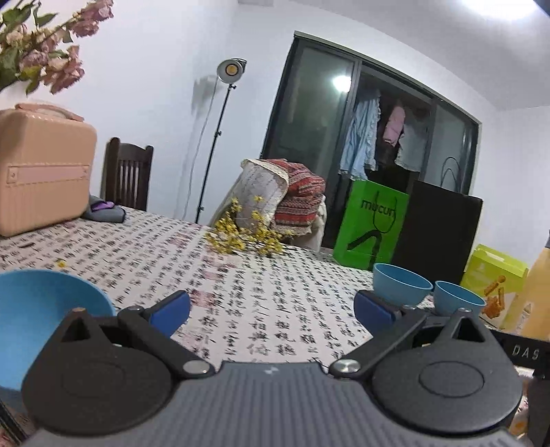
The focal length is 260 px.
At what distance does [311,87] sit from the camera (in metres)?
2.122

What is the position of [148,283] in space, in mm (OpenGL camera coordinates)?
(-198, -87, -369)

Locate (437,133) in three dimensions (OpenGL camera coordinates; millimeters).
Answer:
(1823, 1059, -2290)

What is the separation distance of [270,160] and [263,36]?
1446 millimetres

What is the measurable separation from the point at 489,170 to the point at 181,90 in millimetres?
3392

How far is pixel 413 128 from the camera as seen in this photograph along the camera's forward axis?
2.783m

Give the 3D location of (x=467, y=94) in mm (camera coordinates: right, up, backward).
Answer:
(2316, 1600, -2075)

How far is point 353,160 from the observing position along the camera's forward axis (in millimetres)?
2794

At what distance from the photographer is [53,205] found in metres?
0.409

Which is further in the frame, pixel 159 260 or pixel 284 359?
pixel 159 260

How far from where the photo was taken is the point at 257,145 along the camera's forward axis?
2040mm

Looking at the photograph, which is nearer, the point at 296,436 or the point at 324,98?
the point at 296,436

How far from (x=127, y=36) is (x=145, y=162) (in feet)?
2.184

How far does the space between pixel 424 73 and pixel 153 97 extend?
2614 millimetres

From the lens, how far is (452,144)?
91.58 inches

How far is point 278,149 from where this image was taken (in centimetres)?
221.5

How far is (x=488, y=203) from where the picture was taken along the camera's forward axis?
7.666ft

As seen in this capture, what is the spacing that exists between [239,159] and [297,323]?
1832 millimetres

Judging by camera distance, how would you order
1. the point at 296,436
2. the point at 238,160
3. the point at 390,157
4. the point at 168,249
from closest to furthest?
the point at 296,436 < the point at 168,249 < the point at 238,160 < the point at 390,157

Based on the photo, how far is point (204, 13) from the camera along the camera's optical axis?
1.217m

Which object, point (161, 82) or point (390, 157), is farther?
point (390, 157)

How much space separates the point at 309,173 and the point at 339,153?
1018 millimetres

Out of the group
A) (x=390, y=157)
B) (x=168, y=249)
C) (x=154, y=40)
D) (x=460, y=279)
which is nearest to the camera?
(x=168, y=249)
